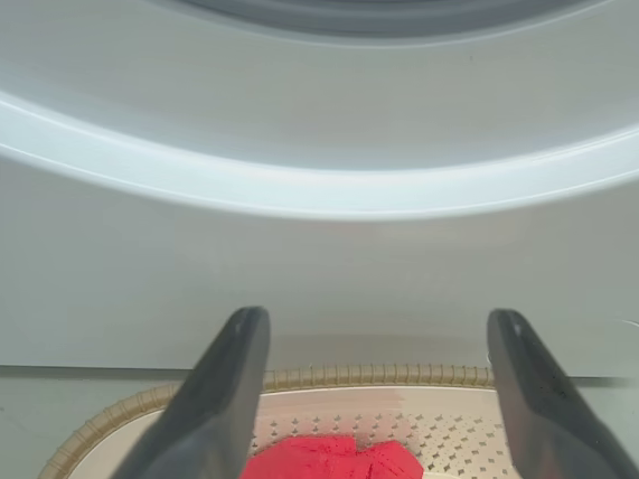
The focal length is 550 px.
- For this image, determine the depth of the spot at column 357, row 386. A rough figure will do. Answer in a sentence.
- It's about 27 cm away.
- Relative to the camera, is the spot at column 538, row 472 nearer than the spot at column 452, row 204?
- Yes.
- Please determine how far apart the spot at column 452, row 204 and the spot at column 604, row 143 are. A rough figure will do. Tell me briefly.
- Best guess: 6 cm.
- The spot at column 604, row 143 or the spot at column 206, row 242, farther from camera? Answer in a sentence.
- The spot at column 206, row 242 is deeper.
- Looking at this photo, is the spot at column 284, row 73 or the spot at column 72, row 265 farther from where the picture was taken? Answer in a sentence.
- The spot at column 72, row 265 is further.
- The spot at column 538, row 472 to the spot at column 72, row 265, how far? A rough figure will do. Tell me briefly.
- Just about 24 cm.
